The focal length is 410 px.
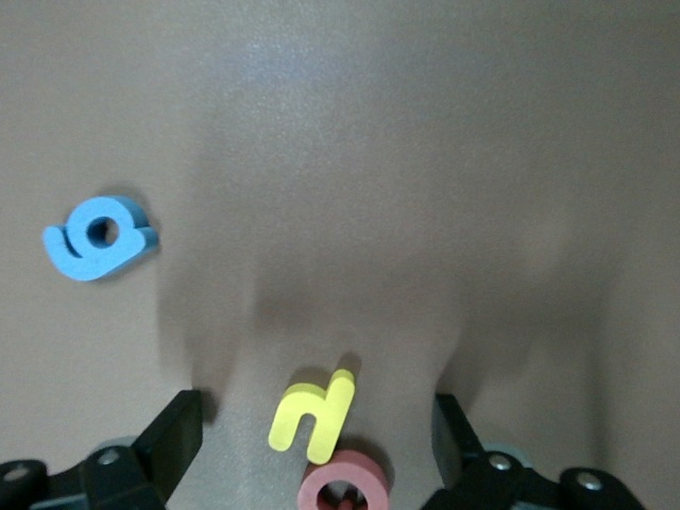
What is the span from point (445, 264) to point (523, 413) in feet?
0.194

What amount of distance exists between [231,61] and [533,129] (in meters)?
0.098

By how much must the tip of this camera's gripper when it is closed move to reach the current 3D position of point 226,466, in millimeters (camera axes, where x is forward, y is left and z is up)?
(-13, 33, -14)

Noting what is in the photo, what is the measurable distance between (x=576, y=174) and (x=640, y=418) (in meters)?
0.085

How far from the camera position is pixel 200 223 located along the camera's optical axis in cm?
13.8

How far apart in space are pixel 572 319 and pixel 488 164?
58 millimetres

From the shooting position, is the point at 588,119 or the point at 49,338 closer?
the point at 588,119

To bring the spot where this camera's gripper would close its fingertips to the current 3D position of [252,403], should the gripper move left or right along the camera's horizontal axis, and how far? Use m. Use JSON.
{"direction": "left", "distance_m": 0.022}

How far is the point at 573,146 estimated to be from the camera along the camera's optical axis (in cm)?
12.7

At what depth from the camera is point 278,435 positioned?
0.140m

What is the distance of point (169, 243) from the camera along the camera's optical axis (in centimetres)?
14.0

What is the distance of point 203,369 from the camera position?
14.6 centimetres

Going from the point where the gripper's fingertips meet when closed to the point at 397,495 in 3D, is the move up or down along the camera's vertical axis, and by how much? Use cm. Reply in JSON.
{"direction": "down", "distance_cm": 2.3}

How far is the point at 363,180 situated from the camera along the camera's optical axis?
0.133 metres

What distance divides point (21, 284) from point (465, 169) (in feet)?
0.520

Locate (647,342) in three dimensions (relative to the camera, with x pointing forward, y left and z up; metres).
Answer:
(0.135, -0.100, -0.027)

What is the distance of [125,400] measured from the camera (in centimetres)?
14.9

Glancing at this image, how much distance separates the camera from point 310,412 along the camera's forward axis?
138 millimetres

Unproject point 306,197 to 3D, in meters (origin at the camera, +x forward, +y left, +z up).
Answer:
(0.135, 0.012, 0.020)

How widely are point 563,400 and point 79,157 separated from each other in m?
0.183

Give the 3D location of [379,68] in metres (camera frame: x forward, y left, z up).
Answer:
(0.127, -0.011, 0.059)

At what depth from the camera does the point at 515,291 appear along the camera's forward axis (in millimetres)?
135

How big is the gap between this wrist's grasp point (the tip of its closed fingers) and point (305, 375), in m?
0.030
